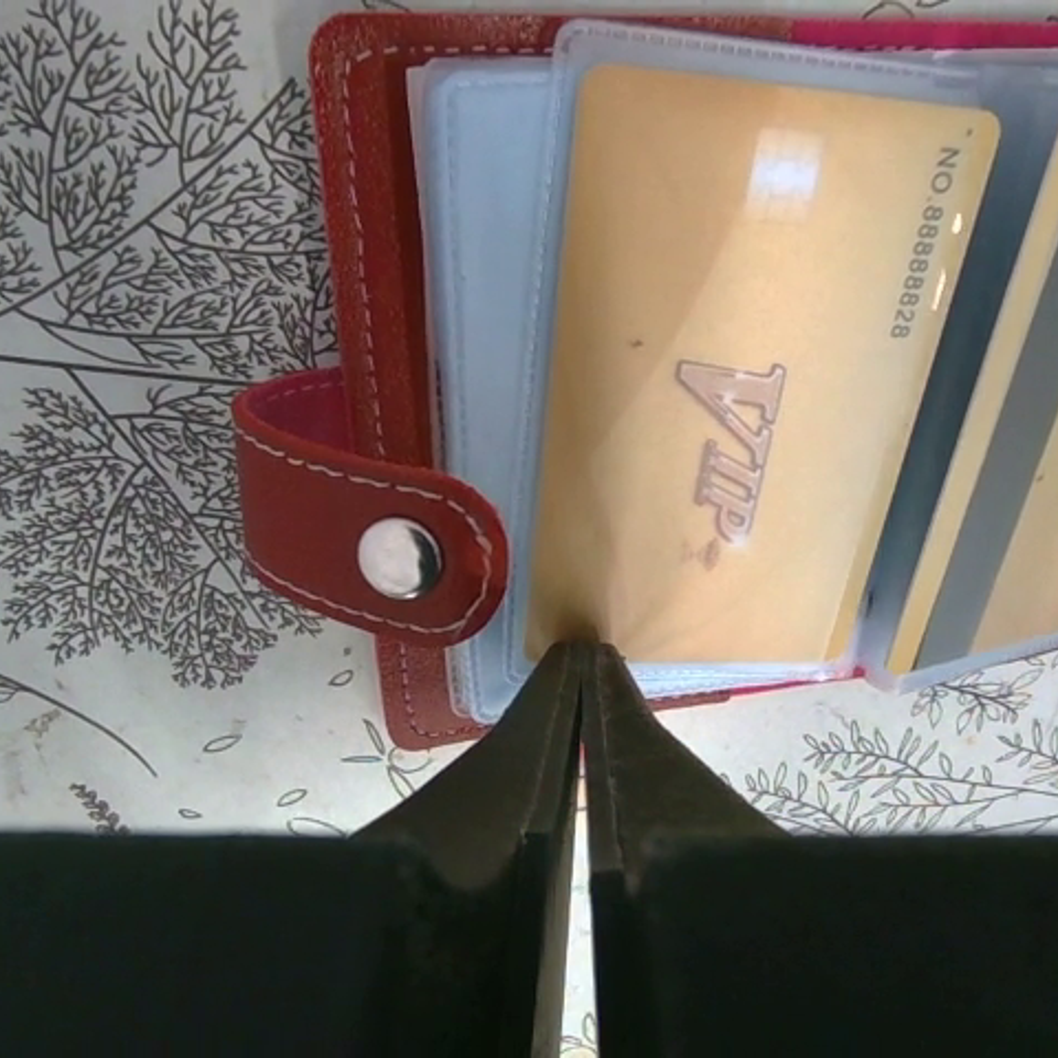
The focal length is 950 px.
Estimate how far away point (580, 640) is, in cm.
14.6
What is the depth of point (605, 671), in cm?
12.7
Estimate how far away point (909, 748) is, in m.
0.186
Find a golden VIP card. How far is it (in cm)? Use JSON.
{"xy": [770, 199], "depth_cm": 11.6}
